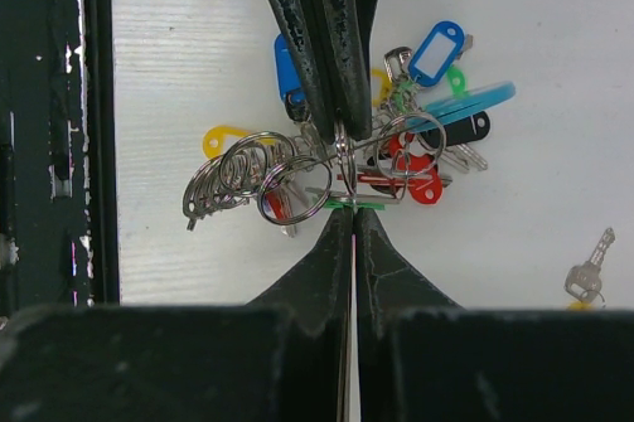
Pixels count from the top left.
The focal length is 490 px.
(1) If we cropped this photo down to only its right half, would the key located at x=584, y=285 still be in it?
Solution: yes
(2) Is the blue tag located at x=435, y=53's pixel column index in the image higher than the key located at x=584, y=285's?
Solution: no
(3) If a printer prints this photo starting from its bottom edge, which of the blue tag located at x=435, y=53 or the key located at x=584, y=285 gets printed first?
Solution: the key
